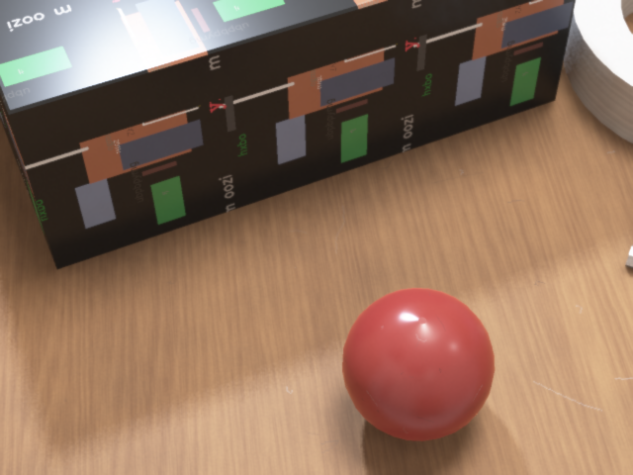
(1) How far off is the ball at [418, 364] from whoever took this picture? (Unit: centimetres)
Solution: I'd say 30.2 centimeters.
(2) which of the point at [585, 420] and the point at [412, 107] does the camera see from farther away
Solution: I think the point at [412, 107].
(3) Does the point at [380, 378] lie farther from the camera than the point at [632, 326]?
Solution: no
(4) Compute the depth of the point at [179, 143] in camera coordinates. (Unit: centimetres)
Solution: Looks like 35.3 centimeters.
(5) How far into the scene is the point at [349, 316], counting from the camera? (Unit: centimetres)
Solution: I'd estimate 36.0 centimeters.
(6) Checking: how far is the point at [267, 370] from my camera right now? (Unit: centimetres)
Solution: It's about 34.8 centimeters away.
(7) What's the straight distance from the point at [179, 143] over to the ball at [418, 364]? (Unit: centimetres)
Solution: The distance is about 10.6 centimeters.
